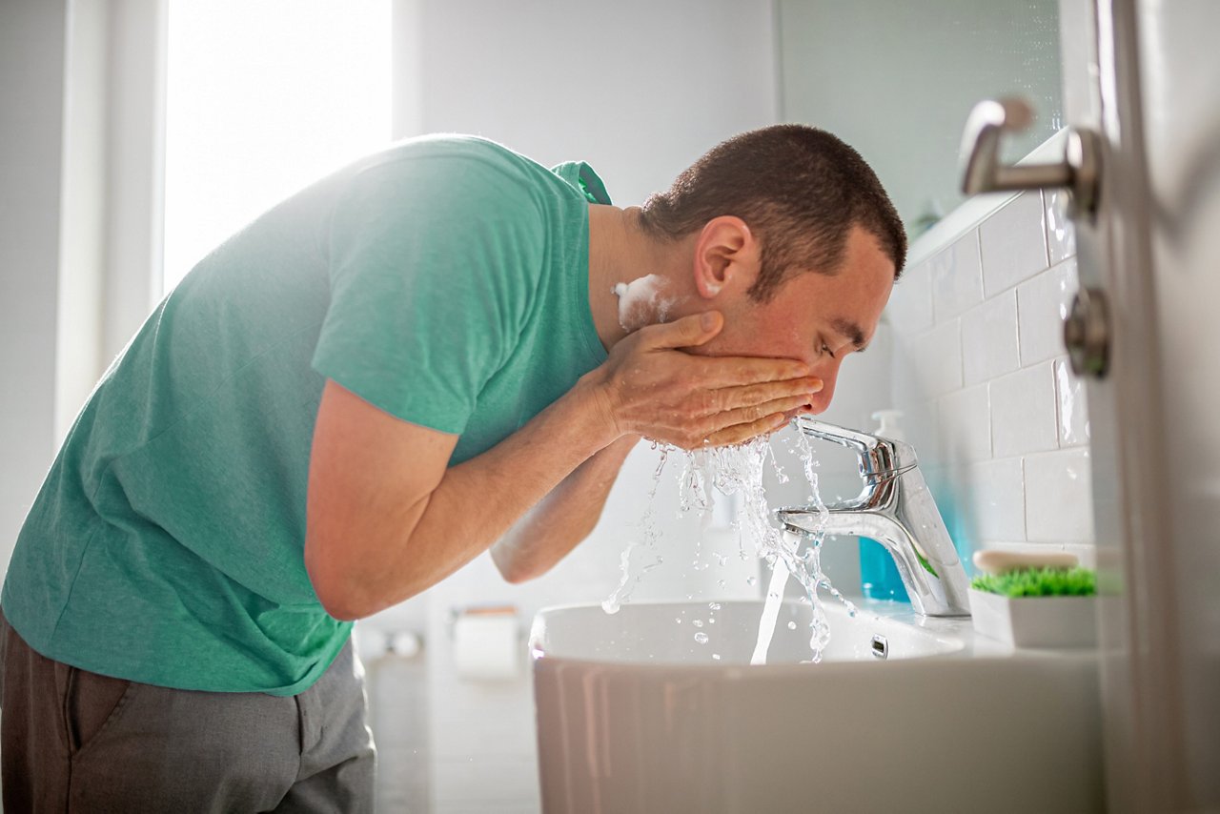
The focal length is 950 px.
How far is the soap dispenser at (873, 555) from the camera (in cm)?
118.0
